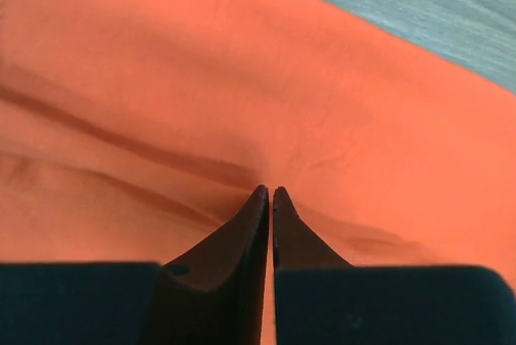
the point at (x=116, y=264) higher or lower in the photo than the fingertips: lower
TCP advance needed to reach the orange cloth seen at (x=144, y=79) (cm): 3.0
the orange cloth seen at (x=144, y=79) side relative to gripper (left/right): left
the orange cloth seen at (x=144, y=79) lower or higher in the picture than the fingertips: higher
